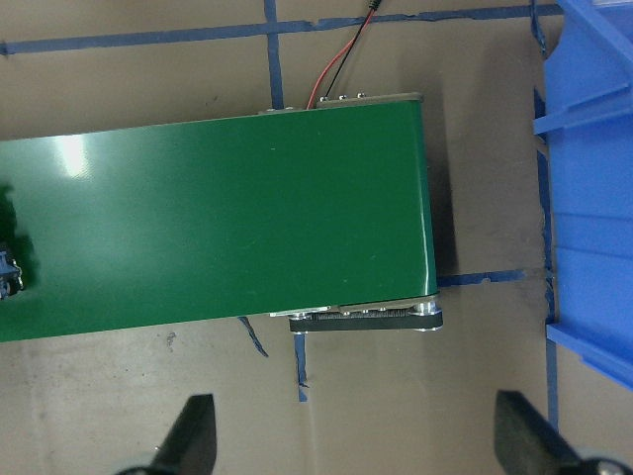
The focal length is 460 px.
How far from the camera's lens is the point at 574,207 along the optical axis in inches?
15.36

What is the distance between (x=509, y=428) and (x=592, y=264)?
0.958 ft

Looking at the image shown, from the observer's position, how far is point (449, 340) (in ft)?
1.431

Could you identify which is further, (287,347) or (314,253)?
(287,347)

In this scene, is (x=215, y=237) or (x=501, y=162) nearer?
(x=215, y=237)

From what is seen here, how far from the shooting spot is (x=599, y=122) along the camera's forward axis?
33.5 cm

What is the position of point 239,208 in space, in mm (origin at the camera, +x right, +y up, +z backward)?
(-60, 22, -349)

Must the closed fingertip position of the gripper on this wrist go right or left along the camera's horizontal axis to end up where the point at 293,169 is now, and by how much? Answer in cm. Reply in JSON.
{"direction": "left", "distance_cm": 3.1}

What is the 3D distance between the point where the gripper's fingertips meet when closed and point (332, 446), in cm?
31.4

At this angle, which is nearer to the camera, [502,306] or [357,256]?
[357,256]

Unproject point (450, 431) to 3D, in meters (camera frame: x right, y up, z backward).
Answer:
(0.127, -0.187, -0.443)

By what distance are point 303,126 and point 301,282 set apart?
11.8 cm

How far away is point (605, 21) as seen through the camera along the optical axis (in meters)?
0.321

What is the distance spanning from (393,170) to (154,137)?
0.180 meters

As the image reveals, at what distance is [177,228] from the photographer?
34.8cm

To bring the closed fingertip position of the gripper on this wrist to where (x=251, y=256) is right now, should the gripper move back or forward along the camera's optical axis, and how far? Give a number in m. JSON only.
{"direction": "forward", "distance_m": 0.192}

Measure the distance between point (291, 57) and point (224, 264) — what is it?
196 mm

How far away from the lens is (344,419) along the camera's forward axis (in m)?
0.439

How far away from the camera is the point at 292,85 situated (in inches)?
16.20

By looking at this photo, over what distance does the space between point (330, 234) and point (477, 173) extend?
0.164 m

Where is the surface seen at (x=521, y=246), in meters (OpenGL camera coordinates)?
(0.190, -0.009, -0.431)

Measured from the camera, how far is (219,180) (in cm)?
34.6

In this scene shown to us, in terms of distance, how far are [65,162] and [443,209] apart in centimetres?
31.6

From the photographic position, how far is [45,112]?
40.6 centimetres

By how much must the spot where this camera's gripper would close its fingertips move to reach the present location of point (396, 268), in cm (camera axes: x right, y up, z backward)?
(4.8, 3.4, -19.6)
